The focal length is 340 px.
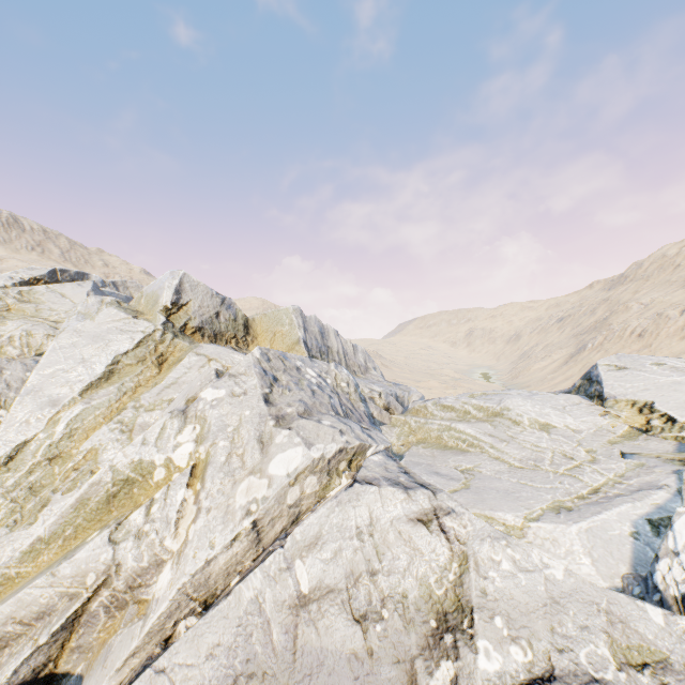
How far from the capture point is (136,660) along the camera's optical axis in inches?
224

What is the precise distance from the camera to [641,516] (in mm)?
6848

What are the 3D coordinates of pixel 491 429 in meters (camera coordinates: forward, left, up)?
(11.88, -5.18, -3.02)

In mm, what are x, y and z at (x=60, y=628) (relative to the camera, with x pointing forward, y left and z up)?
(6055, 4986, -5061)

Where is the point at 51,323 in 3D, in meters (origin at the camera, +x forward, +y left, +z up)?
(18.67, 15.84, 1.02)

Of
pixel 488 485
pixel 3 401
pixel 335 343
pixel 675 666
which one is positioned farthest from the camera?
pixel 335 343

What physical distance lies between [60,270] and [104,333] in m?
15.3

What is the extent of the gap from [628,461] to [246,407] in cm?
967

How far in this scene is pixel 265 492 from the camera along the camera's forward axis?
253 inches

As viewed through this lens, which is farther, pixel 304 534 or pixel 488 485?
pixel 488 485

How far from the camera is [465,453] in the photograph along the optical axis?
11172 mm

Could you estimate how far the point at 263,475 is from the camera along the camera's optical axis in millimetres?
6766

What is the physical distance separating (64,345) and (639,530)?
19754 mm

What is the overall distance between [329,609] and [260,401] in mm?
4716

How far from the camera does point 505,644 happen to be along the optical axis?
3.96 meters

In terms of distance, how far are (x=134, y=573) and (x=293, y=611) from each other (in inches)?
132

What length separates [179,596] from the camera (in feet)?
18.5

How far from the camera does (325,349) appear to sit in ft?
70.7

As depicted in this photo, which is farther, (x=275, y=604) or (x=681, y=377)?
(x=681, y=377)

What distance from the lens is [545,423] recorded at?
36.5ft

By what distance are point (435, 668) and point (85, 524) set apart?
300 inches

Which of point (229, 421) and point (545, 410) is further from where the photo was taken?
point (545, 410)

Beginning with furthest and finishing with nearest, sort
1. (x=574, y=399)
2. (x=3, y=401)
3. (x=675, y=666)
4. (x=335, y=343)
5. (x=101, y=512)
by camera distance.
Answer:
(x=335, y=343) > (x=3, y=401) > (x=574, y=399) > (x=101, y=512) > (x=675, y=666)
